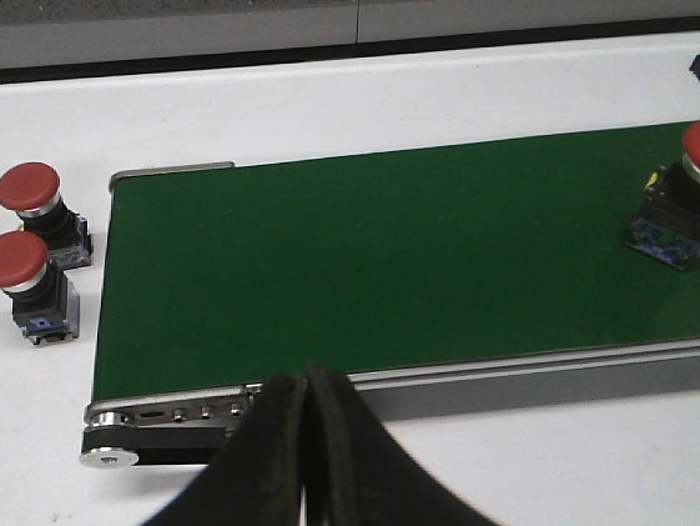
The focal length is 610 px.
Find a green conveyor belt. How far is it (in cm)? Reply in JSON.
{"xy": [473, 250], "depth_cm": 34.8}
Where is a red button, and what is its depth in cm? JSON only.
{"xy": [28, 186], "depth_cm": 37.8}
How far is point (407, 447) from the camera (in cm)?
35.7
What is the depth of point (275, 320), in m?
0.328
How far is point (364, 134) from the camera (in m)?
0.500
